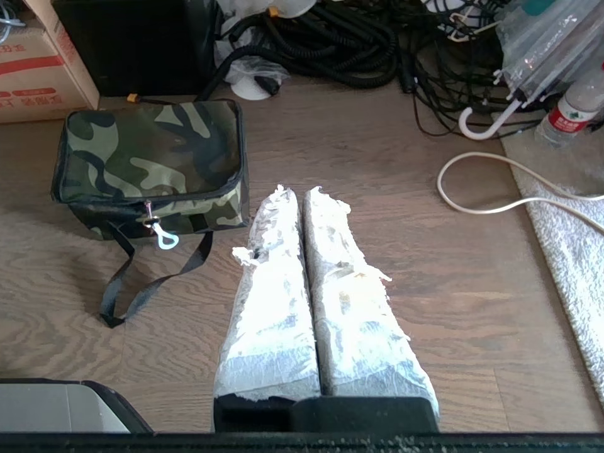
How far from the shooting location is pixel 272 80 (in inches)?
36.66

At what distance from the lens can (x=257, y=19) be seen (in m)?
0.953

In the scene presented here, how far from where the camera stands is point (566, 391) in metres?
0.677

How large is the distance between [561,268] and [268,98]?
0.674 meters

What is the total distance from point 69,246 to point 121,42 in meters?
0.421

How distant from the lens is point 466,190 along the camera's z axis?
830mm

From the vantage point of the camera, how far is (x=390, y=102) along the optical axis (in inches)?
36.81

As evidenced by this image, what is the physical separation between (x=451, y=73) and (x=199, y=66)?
22.40 inches

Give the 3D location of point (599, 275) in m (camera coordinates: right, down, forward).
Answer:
(0.518, 0.086, 0.760)

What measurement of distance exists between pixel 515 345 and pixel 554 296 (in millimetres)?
118

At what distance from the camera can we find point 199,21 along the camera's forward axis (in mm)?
816

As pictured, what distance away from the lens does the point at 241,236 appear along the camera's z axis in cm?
78.1

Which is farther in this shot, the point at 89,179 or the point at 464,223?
the point at 464,223

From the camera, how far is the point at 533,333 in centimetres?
71.0

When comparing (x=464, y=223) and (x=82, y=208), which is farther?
(x=464, y=223)

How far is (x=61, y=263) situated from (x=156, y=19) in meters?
0.500

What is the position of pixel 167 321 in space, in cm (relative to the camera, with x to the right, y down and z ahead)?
(-23.9, 16.9, 69.8)

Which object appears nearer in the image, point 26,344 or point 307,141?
point 26,344

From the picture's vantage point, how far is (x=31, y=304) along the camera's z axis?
0.704 meters

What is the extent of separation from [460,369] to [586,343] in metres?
0.217

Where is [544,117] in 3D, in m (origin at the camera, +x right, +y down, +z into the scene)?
(0.500, -0.227, 0.894)
